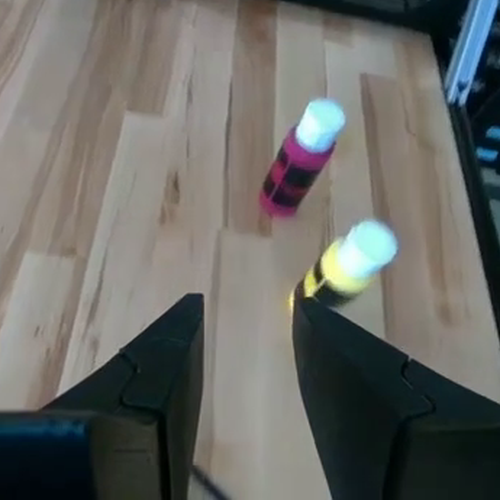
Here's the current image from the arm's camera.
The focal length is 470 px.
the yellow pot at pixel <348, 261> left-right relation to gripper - Right.
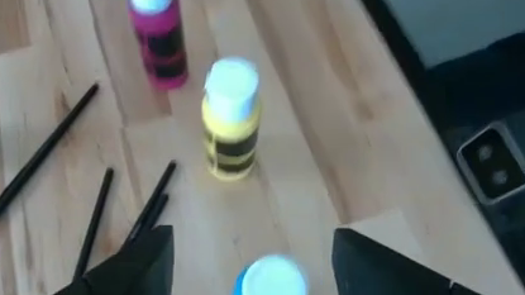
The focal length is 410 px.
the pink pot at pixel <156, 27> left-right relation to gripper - Left.
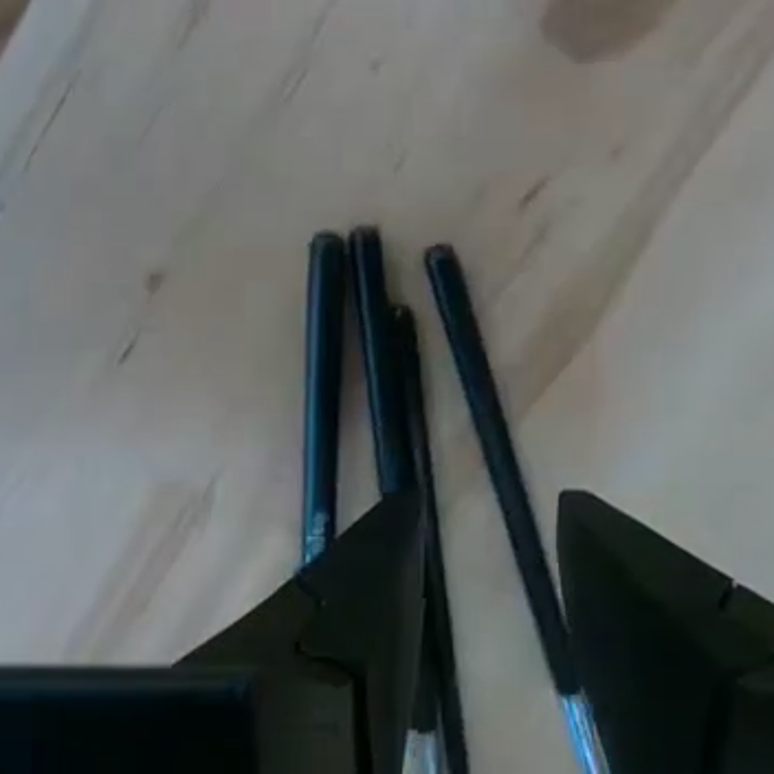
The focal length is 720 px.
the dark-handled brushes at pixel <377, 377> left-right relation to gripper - Left.
